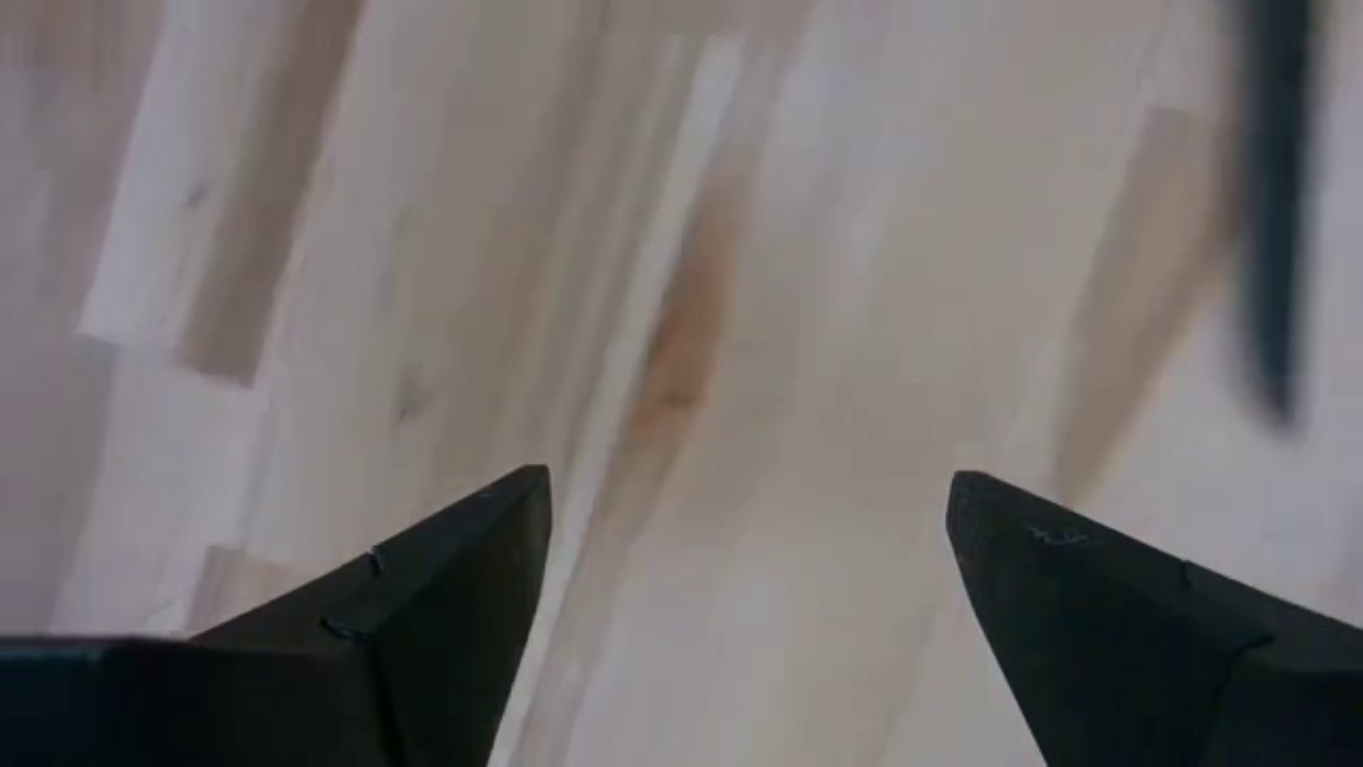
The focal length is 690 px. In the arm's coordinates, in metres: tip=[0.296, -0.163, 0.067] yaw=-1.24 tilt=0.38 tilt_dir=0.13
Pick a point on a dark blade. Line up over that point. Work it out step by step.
Dark blade: at (1274, 214)
Going straight down, the gripper lands at: (710, 473)
Offset right in the image ≈ 0.133 m
Offset up in the image ≈ 0.061 m
Image right, in the arm's axes = (cos(yaw), sin(yaw)) = (cos(-1.24), sin(-1.24)) = (0.325, -0.946)
Image up, in the arm's axes = (-sin(yaw), cos(yaw)) = (0.946, 0.325)
Move = offset right × image right + offset up × image up = 0.133 × (0.325, -0.946) + 0.061 × (0.946, 0.325) = (0.101, -0.106) m
Goal = tip + move = (0.296, -0.163) + (0.101, -0.106) = (0.397, -0.269) m
Length of the move = √(0.101² + (-0.106)²) = 0.146 m
Lined up before the move (within 0.02 m)? 0.146 ≥ 0.02, so no
